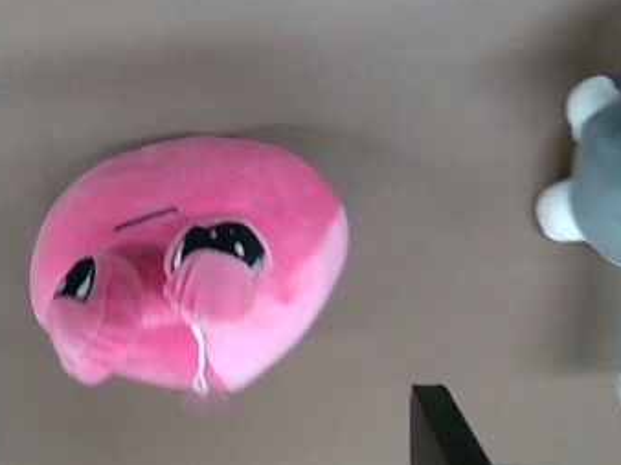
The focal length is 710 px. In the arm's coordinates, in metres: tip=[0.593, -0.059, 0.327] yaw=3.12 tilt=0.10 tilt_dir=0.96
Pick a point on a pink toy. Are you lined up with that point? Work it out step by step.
Pink toy: at (190, 258)
Going straight down, the gripper lands at: (247, 168)
Offset right in the picture ≈ -0.021 m
Offset up in the picture ≈ -0.020 m
Picture right, in the arm's axes = (cos(yaw), sin(yaw)) = (cos(3.12), sin(3.12)) = (-1.000, 0.022)
Picture up, in the arm's axes = (-sin(yaw), cos(yaw)) = (-0.022, -1.000)
Move = offset right · picture right + offset up · picture up = -0.021 · (-1.000, 0.022) + (-0.020) · (-0.022, -1.000) = (0.021, 0.020) m
Goal = tip + move = (0.593, -0.059) + (0.021, 0.020) = (0.614, -0.039) m
Length of the move = √(0.021² + 0.020²) = 0.029 m
Lined up (within 0.02 m)? 0.029 ≥ 0.02, so no
